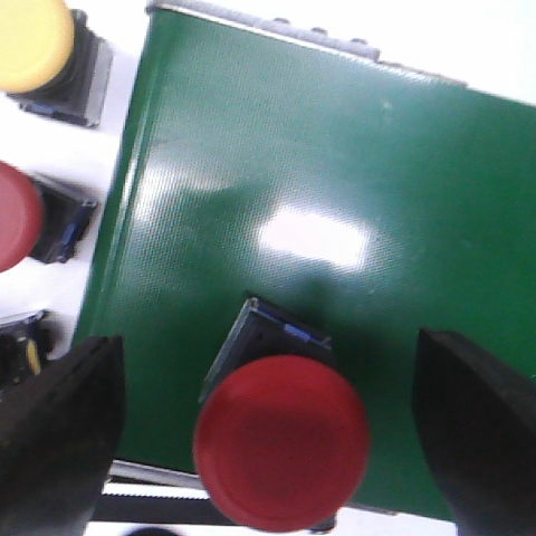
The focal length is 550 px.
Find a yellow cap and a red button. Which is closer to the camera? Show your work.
Yellow cap: pixel (13, 45), depth ≈ 17.5 cm
Red button: pixel (281, 440), depth ≈ 11.8 cm
Compare the depths: 11.8 < 17.5
Closer: red button
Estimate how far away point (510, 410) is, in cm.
8.4
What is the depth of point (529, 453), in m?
0.078
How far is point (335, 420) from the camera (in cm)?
11.9
